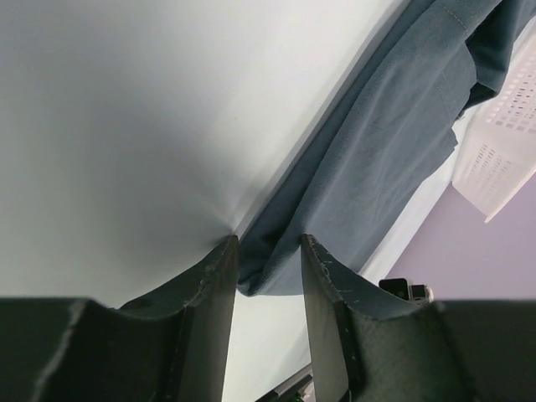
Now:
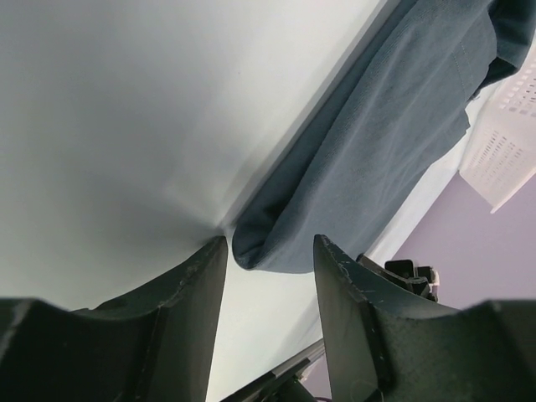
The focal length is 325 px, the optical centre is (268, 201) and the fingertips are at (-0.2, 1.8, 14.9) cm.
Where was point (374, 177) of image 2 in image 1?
[366, 200]
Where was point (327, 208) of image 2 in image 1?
[323, 231]
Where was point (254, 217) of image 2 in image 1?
[253, 244]
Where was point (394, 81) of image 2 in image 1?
[381, 113]
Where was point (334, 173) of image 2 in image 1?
[327, 200]
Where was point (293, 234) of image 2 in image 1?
[291, 258]
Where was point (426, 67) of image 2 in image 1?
[410, 98]
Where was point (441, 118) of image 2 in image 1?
[429, 140]
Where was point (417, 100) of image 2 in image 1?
[403, 128]
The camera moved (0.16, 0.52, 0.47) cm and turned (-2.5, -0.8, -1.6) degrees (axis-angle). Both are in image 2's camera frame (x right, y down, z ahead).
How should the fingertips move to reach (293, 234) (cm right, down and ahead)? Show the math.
Same point in image 1: (291, 258)
Lens distortion: small
With the camera's turn undone = (291, 258) rotated by (2.5, 0.8, 1.6) degrees = (294, 244)
Parallax in y = 244 − 234 = 10 px
Pixels from centre = 244 − 201 = 43 px
Depth = (focal length × move down − pixels from centre × move ahead) ÷ parallax = (325 × 0.52 − 43 × 0.47) ÷ 10 = (169 − 20.21) ÷ 10 = 148.79 ÷ 10 = 14.9 cm
Right of the camera = (x − centre x) × depth ÷ focal length = (293 − 268) × 14.9 ÷ 325 = 1.1 cm
Down from the camera = (y − centre y) × depth ÷ focal length = (234 − 201) × 14.9 ÷ 325 = 1.5 cm
Offset = (right, down, depth) − fingertips = (1.1, 1.5, 14.9) − (-0.2, 1.8, 14.9) = (1.3, -0.3, 0.0) cm
If I closed now, would that point be between the fingertips? yes
